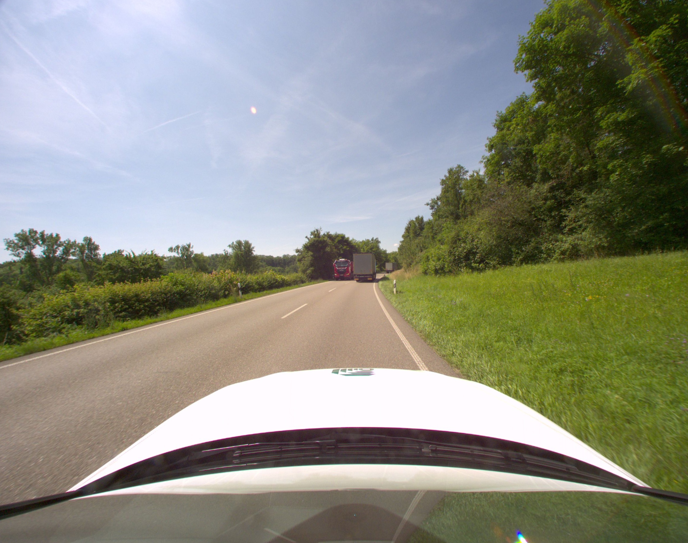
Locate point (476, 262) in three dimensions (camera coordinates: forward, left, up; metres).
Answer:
(19.45, -10.05, 0.67)

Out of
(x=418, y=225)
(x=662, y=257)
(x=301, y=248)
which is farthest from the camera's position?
(x=418, y=225)

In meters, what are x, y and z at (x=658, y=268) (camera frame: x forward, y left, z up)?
(8.50, -10.62, 0.10)

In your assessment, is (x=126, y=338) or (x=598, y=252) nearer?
(x=126, y=338)

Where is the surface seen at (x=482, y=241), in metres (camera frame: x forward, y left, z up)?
(21.41, -11.60, 2.46)

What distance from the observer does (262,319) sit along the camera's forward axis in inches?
339

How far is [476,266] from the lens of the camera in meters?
19.2

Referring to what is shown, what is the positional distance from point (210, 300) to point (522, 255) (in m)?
19.6

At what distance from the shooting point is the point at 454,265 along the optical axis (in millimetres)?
20080

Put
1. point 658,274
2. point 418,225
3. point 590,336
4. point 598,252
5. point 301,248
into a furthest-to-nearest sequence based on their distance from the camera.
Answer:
point 418,225 > point 301,248 > point 598,252 > point 658,274 > point 590,336

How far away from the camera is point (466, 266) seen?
19732mm

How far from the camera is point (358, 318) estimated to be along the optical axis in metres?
8.50

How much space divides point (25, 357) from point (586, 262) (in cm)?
1976

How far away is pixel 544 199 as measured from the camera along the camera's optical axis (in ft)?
55.4

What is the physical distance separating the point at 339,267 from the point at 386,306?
32328 mm

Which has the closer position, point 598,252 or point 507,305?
point 507,305

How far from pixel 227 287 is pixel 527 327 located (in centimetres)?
1693

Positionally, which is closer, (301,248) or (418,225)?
(301,248)

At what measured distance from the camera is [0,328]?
78.7 ft

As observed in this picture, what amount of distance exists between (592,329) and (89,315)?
1413cm

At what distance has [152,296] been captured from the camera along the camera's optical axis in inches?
460

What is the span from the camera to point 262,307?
38.3 feet

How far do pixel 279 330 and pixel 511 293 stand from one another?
28.4 feet
